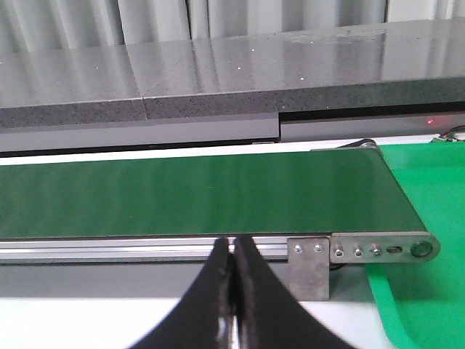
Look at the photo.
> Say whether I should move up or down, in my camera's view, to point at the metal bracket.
Down
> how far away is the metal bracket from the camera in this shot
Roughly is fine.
300 mm
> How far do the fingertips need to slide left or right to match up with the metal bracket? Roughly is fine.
Right: 62 mm
